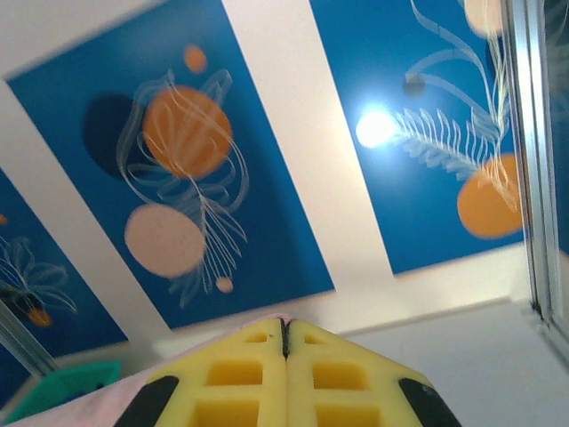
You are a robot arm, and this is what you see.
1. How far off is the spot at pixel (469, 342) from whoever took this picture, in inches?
Roughly 26.3 in from the viewpoint.
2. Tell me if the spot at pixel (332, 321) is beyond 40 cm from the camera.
Yes
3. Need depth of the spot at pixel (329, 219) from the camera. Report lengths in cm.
The camera is 67.5 cm from the spot at pixel (329, 219).
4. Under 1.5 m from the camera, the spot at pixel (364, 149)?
Yes
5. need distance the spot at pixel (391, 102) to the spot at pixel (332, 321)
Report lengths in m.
~0.482 m
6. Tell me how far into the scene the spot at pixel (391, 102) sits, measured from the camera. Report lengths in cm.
About 57.3 cm from the camera.
